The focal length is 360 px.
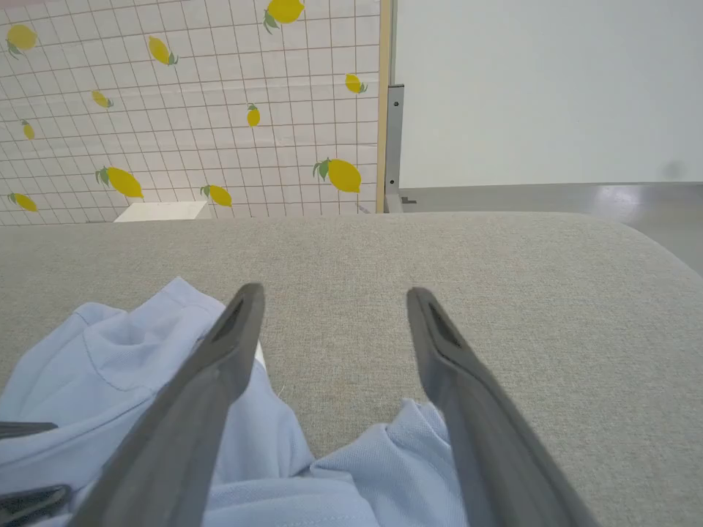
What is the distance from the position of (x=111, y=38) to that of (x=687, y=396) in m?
1.05

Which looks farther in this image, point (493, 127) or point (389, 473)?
point (493, 127)

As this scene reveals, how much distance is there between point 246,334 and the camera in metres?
0.09

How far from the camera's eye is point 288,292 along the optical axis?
31.3cm

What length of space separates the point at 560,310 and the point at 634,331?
51 mm

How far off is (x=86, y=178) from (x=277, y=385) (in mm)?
1010

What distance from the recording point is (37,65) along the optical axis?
74.4 centimetres

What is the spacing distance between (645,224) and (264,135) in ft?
3.65

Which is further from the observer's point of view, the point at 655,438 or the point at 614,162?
the point at 614,162

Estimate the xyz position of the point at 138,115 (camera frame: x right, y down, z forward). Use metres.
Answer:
(-0.512, -0.359, 0.820)

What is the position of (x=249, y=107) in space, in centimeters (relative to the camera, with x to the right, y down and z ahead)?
(-23.7, -36.4, 81.8)

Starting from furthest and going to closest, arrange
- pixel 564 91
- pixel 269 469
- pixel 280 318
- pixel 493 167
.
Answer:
1. pixel 493 167
2. pixel 564 91
3. pixel 280 318
4. pixel 269 469

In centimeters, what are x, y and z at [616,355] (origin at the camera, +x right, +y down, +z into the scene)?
(18.5, 6.4, 26.2)

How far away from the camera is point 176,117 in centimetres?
82.6

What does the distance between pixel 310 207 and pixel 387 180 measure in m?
0.26

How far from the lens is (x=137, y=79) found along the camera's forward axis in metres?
0.77

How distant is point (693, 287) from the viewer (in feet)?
1.08

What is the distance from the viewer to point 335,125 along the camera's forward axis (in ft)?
2.78

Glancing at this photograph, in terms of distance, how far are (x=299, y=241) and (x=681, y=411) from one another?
0.32 m

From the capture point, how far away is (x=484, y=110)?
1011 millimetres

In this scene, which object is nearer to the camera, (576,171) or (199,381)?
(199,381)

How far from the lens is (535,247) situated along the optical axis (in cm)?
37.7

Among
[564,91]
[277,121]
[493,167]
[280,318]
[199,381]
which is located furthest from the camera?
[493,167]
